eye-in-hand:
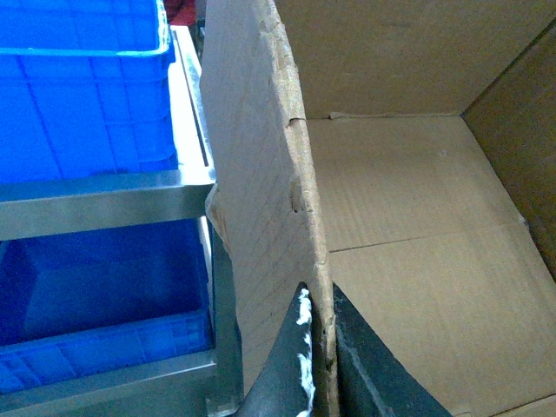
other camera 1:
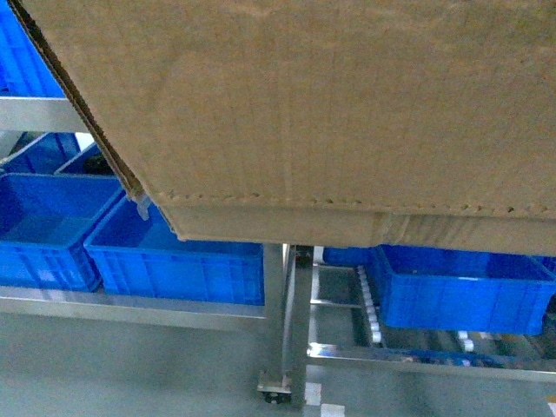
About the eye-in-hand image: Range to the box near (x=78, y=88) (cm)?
36.6 cm
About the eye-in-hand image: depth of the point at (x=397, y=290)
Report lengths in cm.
29.4 cm
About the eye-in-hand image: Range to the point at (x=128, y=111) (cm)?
40.1 cm
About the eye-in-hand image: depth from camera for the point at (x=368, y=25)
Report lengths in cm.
27.3 cm
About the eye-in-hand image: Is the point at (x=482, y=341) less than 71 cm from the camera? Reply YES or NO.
YES
